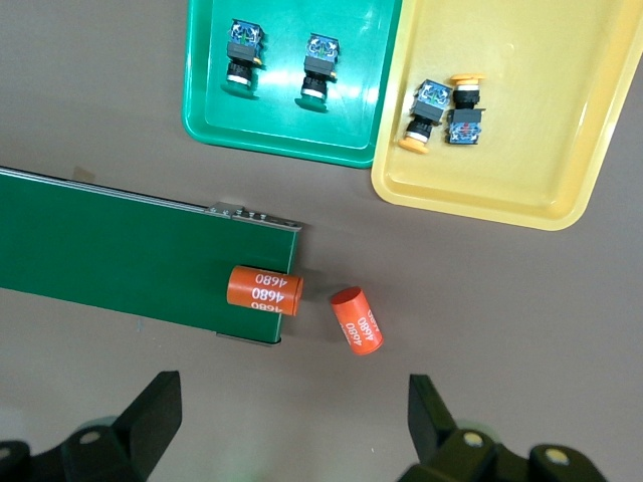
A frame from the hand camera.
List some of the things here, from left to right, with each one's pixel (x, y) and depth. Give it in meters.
- green tray: [161, 259]; 0.473 m
- orange cylinder: [276, 292]; 0.446 m
- orange cylinder: [353, 311]; 0.504 m
- green tray: [366, 30]; 0.455 m
- yellow tray: [560, 72]; 0.454 m

